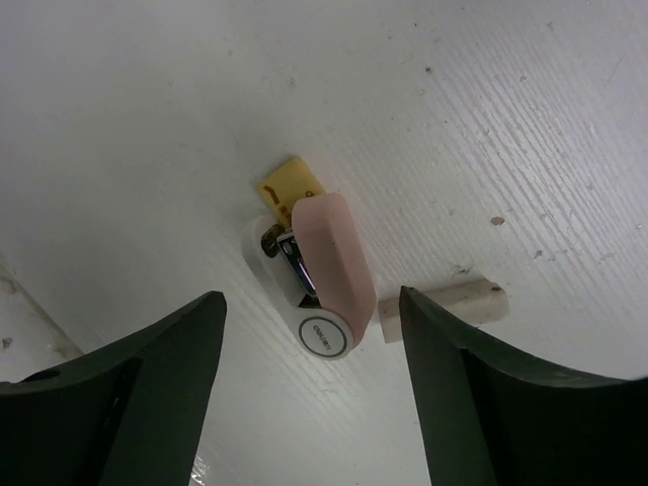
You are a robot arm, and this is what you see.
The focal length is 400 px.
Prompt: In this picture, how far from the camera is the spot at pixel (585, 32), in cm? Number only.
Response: 15.2

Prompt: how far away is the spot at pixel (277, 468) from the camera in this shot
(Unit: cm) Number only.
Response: 21.5

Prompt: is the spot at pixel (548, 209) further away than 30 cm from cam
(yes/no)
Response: no

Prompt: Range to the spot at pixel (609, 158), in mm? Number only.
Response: 163

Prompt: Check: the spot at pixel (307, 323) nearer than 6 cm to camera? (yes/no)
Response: no

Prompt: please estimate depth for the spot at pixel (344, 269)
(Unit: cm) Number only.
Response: 14.7

